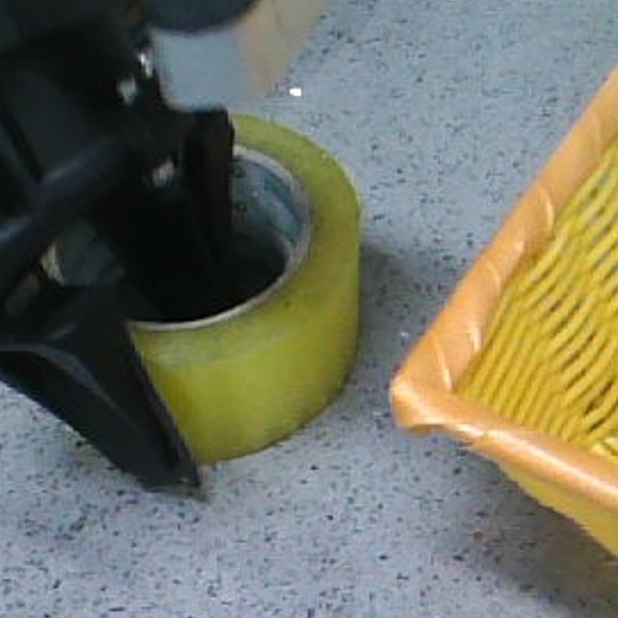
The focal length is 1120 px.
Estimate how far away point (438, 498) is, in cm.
33.5
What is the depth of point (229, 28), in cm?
22.4
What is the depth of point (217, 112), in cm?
32.4
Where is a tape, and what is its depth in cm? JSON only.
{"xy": [249, 372], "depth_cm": 32.1}
